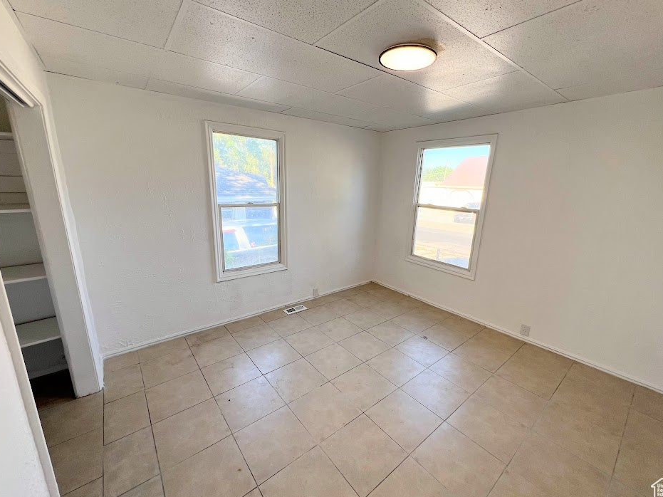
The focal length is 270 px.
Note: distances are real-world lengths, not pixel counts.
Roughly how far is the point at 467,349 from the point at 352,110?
2801 mm

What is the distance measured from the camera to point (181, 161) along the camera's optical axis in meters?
2.62

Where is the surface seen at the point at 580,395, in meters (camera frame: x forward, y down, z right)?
(2.22, 1.21, 2.04)

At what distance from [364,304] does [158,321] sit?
246cm

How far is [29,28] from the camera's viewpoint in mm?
1412

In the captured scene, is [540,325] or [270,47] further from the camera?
[540,325]

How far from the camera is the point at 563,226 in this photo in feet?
8.50

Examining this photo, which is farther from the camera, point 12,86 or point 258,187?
point 258,187

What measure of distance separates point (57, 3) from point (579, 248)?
12.9ft

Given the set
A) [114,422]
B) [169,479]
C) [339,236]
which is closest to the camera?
[169,479]

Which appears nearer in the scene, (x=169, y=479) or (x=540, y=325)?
(x=169, y=479)

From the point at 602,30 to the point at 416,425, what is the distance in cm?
251

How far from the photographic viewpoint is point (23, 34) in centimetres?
147

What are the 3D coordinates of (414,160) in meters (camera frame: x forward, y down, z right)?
(3.80, -1.24, 1.16)

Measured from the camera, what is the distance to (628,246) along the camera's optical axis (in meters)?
2.28

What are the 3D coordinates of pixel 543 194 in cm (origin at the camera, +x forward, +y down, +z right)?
(269, -54, 212)

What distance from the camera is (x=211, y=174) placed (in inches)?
109

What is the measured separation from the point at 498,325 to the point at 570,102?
92.3 inches

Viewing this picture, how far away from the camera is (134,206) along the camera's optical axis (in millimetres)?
2477

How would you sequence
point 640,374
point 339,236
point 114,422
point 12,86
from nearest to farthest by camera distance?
point 12,86, point 114,422, point 640,374, point 339,236

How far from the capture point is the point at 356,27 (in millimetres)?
1366

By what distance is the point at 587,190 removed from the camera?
2.43 m

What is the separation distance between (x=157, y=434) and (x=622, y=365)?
12.5ft
